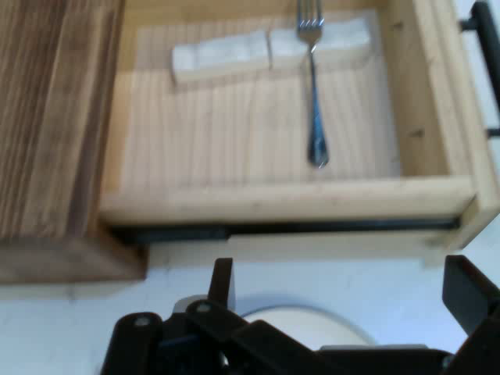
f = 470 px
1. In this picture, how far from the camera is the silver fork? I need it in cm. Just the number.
50
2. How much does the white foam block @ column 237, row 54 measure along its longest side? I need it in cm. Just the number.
10
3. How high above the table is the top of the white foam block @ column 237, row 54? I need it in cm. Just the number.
5
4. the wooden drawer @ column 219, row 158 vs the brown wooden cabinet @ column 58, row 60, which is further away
wooden drawer
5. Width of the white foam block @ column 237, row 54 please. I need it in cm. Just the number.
4
